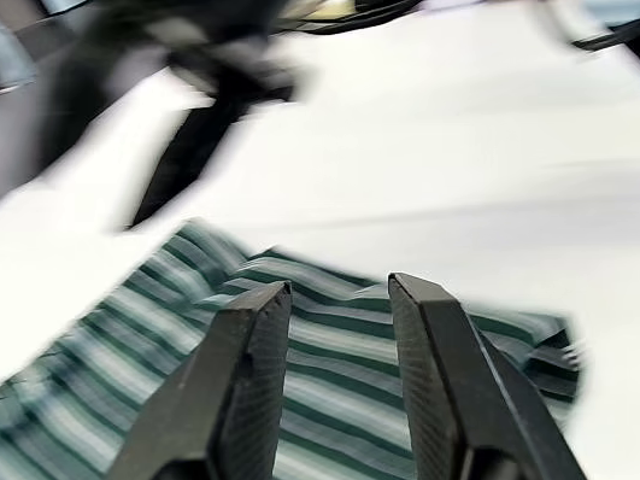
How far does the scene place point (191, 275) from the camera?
30.1cm

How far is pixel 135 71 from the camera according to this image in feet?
0.56

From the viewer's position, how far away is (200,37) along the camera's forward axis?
0.550ft

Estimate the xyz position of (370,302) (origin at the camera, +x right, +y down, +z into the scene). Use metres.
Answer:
(0.035, 0.043, 0.250)

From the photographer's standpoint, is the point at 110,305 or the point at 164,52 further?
the point at 110,305

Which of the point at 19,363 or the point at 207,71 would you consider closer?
the point at 207,71

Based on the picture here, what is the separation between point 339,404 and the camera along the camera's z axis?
20.1cm

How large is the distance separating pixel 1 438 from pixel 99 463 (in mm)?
80

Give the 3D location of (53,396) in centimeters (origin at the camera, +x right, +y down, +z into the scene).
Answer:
(-18.4, 10.8, 24.2)

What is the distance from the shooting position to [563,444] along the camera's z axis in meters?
0.05

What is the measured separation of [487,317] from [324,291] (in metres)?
0.11

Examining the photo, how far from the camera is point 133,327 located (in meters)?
0.28

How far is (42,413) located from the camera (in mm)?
234

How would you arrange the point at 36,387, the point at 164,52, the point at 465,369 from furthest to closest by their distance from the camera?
the point at 36,387, the point at 164,52, the point at 465,369

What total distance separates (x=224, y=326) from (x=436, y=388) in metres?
0.04

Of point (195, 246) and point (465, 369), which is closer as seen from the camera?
point (465, 369)

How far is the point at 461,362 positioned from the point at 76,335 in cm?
30.9

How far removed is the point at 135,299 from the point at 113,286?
0.03m

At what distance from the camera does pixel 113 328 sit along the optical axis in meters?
0.28

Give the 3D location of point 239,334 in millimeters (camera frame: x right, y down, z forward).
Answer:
(-15, 18, 67)

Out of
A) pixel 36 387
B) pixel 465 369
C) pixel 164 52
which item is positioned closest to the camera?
pixel 465 369

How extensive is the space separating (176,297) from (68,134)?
0.530ft

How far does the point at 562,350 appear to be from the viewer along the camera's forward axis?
20.3 cm
